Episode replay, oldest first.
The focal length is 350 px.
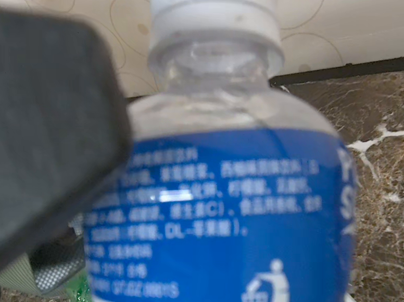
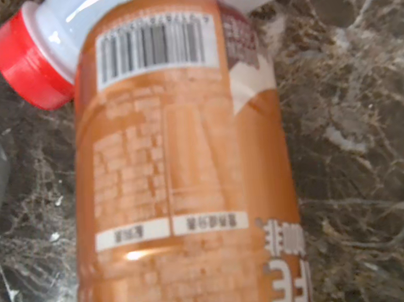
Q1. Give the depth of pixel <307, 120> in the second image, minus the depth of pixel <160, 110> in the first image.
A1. 6.5 centimetres

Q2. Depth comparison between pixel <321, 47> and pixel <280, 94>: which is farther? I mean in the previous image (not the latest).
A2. pixel <321, 47>

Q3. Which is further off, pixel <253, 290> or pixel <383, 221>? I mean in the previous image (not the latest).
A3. pixel <383, 221>

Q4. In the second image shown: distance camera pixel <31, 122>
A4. 15.4 centimetres

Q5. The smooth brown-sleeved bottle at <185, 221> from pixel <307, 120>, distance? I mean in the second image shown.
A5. 7.9 centimetres

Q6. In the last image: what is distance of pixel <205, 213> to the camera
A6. 6.8 centimetres

